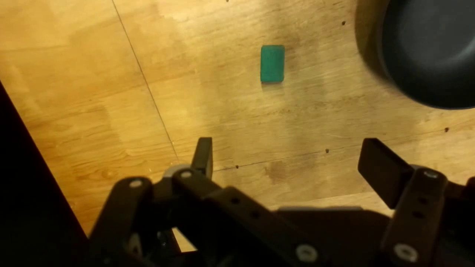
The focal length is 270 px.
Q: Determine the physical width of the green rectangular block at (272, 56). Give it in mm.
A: 28
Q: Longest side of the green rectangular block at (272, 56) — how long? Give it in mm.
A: 45
